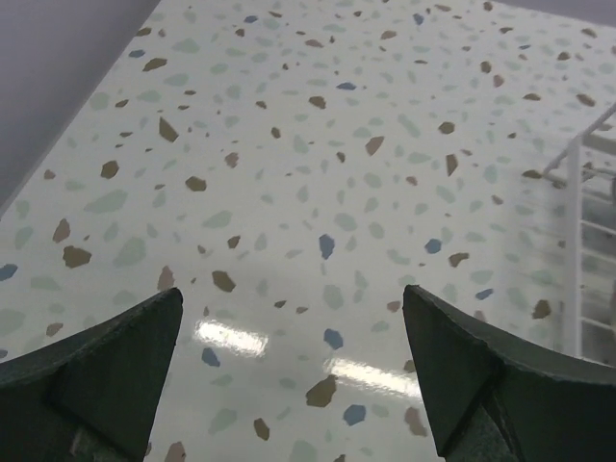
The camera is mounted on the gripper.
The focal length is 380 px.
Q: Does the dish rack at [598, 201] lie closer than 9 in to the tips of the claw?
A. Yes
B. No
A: B
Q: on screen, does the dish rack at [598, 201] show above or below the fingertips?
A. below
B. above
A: B
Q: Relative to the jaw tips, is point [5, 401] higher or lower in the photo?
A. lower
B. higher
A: A
